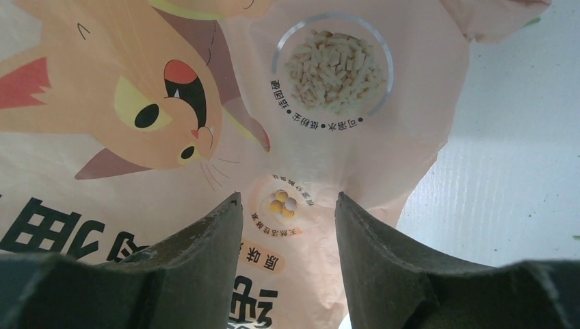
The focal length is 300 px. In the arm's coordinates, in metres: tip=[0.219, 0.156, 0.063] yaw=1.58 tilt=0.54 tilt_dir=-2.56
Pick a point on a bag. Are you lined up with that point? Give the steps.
Bag: at (163, 114)
Going straight down, the gripper lands at: (297, 185)
Gap right in the image ≈ -0.069 m
Gap up in the image ≈ 0.037 m
Image right, in the arm's axes = (cos(yaw), sin(yaw)) = (cos(1.58), sin(1.58)) = (-0.009, 1.000)
Image up, in the arm's axes = (-sin(yaw), cos(yaw)) = (-1.000, -0.009)
Move = gap right · image right + gap up · image up = -0.069 · (-0.009, 1.000) + 0.037 · (-1.000, -0.009) = (-0.036, -0.069) m
Goal = tip + move = (0.219, 0.156) + (-0.036, -0.069) = (0.183, 0.087) m
Distance to move = √((-0.036)² + (-0.069)²) = 0.078 m
Lined up (within 0.02 m)? 0.078 ≥ 0.02, so no
